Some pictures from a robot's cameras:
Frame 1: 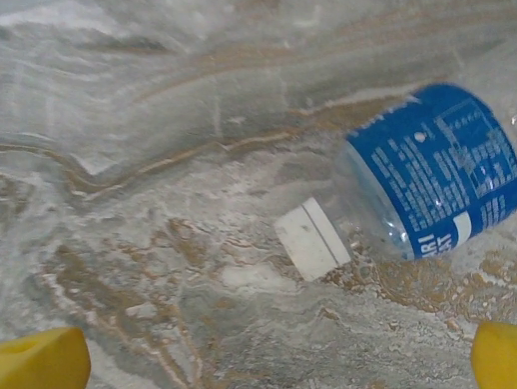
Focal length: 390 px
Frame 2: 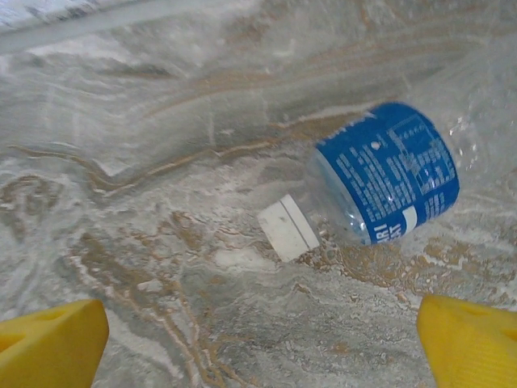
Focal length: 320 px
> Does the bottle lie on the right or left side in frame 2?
right
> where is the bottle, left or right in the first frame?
right
